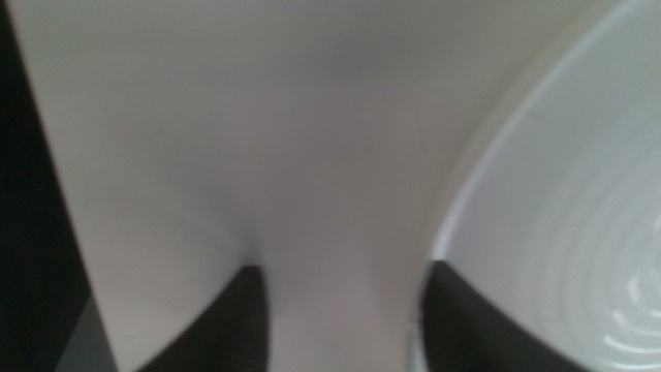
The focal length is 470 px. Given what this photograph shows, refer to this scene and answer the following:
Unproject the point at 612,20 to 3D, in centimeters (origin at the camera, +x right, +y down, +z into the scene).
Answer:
(6.3, -3.7, 10.5)

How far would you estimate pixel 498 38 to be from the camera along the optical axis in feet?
0.340

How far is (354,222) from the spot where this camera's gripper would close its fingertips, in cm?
2.2

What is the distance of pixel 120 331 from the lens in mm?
124

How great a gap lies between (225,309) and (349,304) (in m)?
0.043

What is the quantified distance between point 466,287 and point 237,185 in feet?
0.188

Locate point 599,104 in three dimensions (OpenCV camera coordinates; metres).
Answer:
(0.064, -0.019, 0.112)

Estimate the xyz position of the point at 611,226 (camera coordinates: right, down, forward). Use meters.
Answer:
(0.075, 0.011, 0.125)

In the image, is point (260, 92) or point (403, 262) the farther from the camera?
point (403, 262)

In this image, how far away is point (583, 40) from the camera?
0.347 feet

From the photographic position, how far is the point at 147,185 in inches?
4.30

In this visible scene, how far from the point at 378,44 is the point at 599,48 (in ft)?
0.167

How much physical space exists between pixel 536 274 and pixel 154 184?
0.102 metres

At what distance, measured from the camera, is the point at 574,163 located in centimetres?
11.7

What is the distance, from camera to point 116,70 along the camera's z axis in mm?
98

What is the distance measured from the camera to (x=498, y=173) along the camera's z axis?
116 millimetres

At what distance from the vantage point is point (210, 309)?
3.77 inches

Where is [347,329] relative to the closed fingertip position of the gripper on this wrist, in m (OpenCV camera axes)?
(0.001, 0.009, 0.012)

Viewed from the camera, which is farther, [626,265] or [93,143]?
[626,265]

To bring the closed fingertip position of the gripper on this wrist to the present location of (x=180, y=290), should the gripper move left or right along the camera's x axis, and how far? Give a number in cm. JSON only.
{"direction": "left", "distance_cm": 4.3}

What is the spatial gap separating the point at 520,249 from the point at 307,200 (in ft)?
0.192

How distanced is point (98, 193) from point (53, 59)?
3.0cm

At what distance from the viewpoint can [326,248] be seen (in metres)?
0.121
